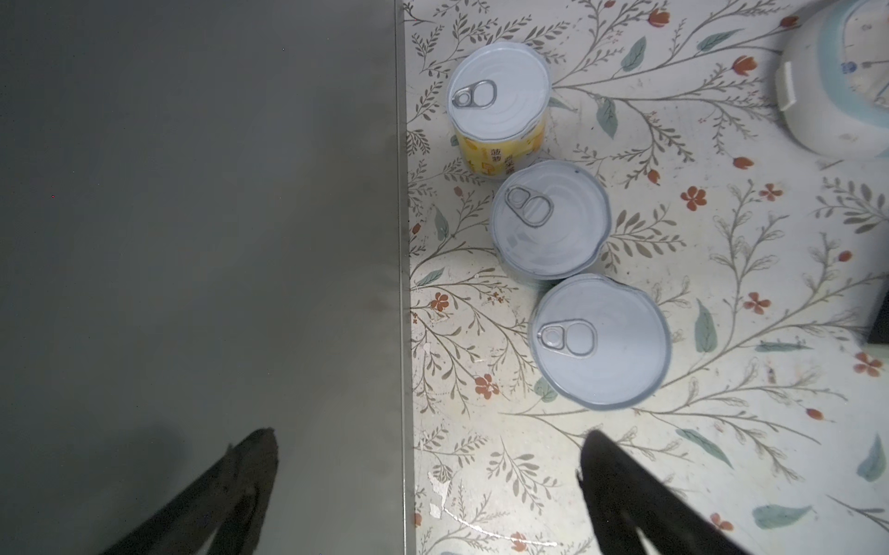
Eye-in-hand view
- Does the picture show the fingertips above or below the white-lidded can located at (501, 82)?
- Below
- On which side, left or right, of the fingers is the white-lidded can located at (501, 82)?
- Right
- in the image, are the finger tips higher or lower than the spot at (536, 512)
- Higher
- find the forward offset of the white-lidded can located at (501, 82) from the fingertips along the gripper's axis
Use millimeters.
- 200 mm
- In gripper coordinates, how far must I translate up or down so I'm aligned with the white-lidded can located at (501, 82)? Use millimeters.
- Up 101 mm
